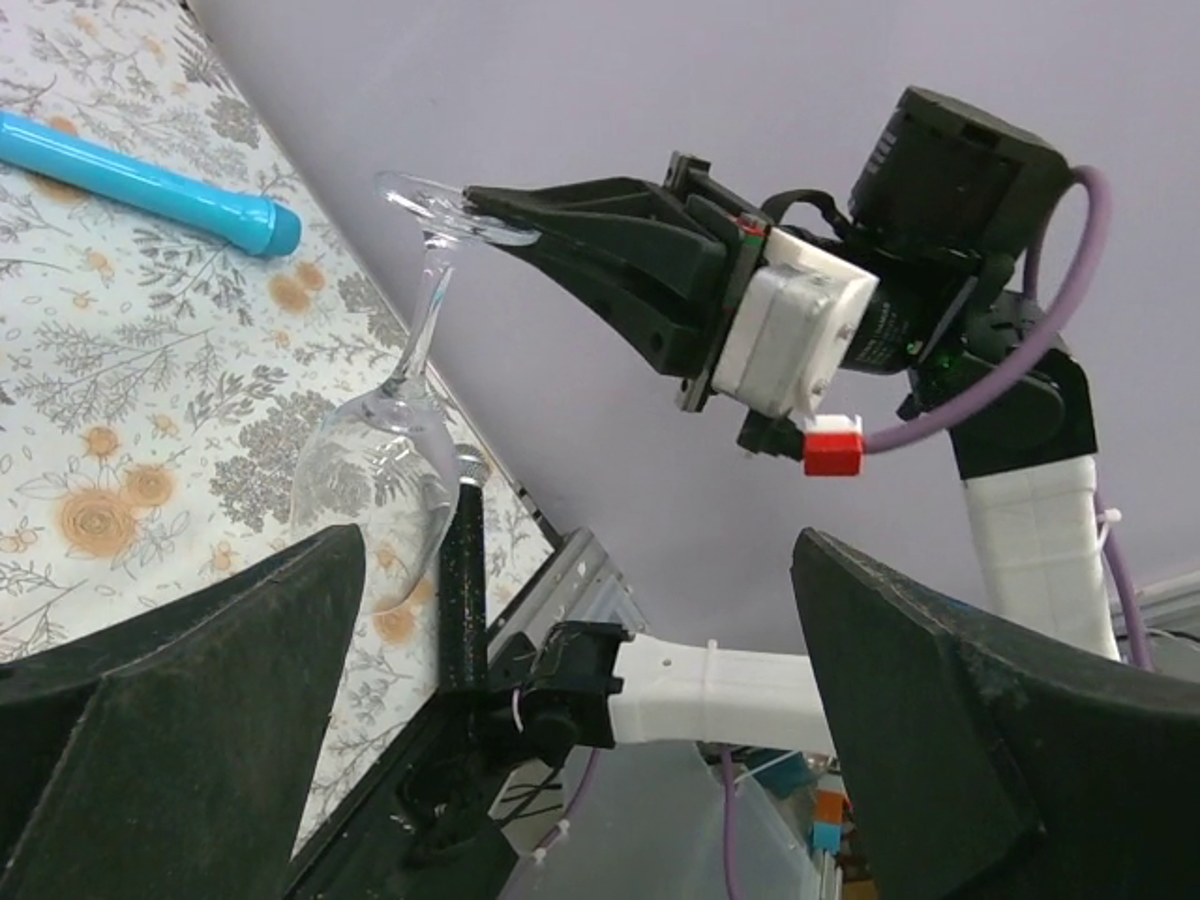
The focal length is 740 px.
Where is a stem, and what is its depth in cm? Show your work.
Location: (439, 248)
Edges: (400, 385), (445, 238)
Size in the image = √((445 - 400)² + (385 - 238)²) = 154 px
True size ≈ 6.8 cm
Depth = focal length · true size / size in the image = 740 · 6.8 / 154 = 32.7 cm
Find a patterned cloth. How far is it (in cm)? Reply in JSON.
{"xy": [173, 364], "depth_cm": 53.2}
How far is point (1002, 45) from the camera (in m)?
0.512
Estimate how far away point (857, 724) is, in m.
0.115
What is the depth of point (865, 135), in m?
0.567
